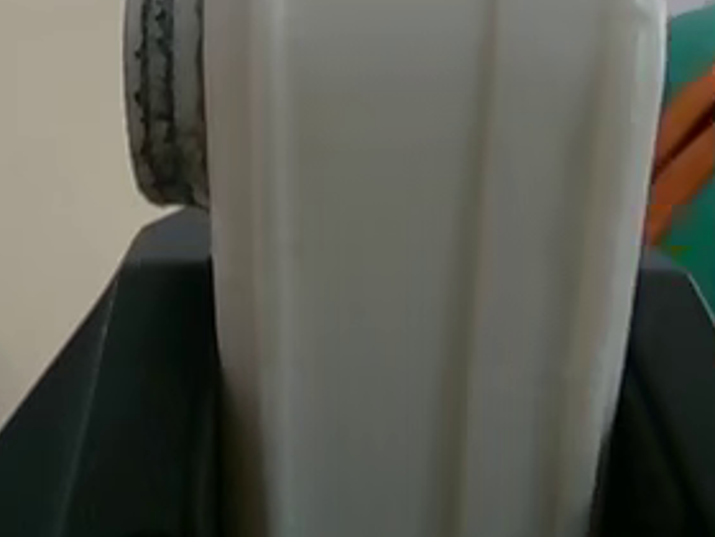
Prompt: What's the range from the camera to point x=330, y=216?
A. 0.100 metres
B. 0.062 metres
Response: B

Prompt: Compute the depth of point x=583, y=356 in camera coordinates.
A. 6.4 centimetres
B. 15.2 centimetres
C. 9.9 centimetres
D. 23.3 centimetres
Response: A

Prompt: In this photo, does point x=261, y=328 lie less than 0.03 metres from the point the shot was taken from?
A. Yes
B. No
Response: B

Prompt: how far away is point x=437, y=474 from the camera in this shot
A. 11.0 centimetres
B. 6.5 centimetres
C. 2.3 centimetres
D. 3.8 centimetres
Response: B

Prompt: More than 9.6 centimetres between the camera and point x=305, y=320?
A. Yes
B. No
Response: B

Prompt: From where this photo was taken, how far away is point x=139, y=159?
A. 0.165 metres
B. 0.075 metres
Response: B

